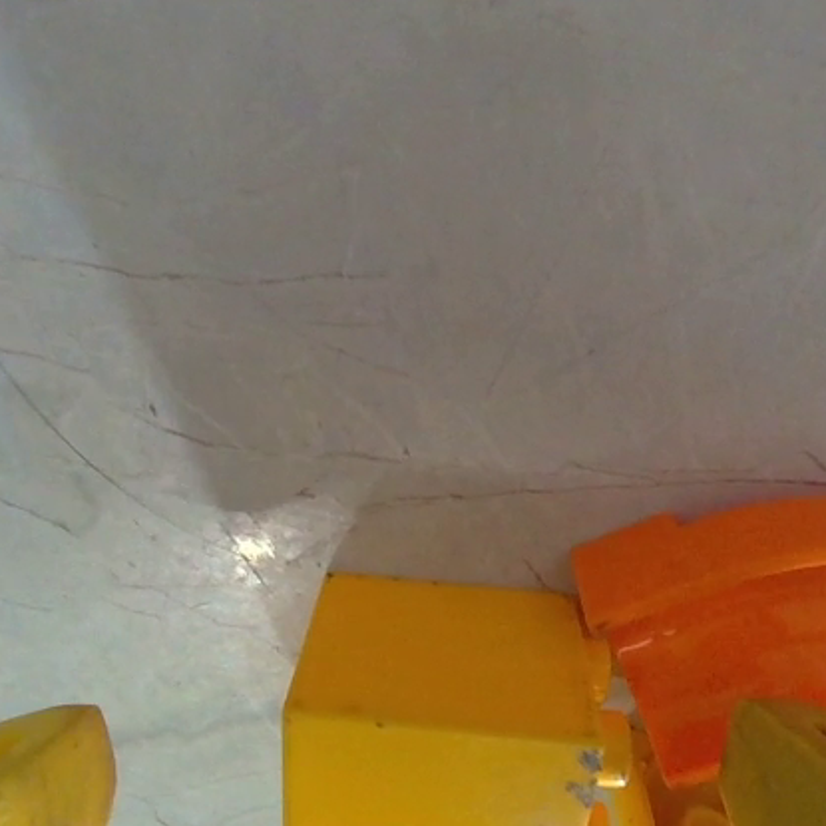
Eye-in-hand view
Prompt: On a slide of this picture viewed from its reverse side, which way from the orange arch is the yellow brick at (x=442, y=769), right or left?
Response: right

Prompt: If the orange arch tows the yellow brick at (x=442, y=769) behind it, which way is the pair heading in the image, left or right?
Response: right

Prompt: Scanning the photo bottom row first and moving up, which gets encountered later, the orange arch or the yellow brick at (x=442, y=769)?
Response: the orange arch

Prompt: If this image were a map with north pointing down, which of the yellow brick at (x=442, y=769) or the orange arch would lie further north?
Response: the yellow brick

